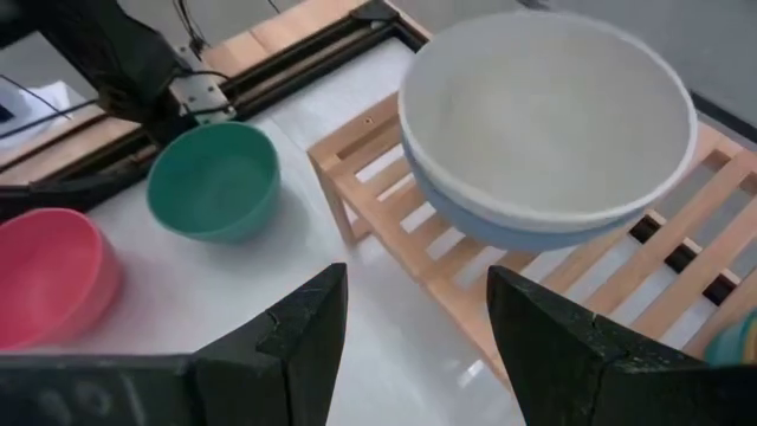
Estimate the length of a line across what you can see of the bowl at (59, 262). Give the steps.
Real size ≈ 15.4 cm
Edges: (60, 208), (60, 342)
Size in the image = 342 − 208 = 134 px
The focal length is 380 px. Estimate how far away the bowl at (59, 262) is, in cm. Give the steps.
Distance from the camera = focal length × real size / size in the image = 380 × 15.4 / 134 = 43.7 cm
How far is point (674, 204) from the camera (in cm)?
27.3
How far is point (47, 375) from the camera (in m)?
0.035
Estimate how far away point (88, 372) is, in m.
0.035
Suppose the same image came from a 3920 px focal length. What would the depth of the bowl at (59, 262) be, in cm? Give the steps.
Distance from the camera = focal length × real size / size in the image = 3920 × 15.4 / 134 = 450.5 cm
